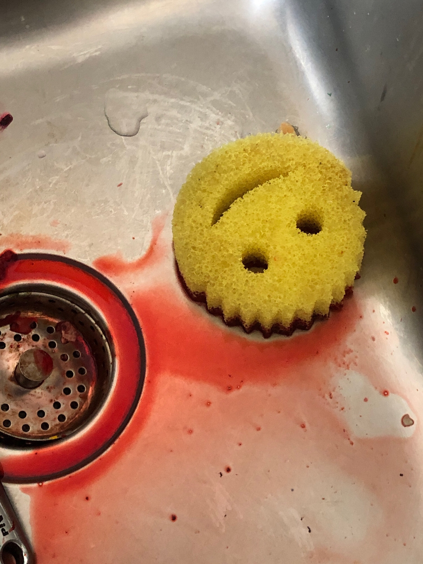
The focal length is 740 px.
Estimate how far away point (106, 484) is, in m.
0.393
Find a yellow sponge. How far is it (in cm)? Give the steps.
Location: (269, 231)
Opposite edges: (267, 133), (269, 333)
Apparent span = √((269 - 267)² + (333 - 133)²) = 200 px
Real span ≈ 10.7 cm
Distance from the camera = focal length × real span / apparent span = 740 × 10.7 / 200 = 39.6 cm
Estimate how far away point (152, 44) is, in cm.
46.7
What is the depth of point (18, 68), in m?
0.458
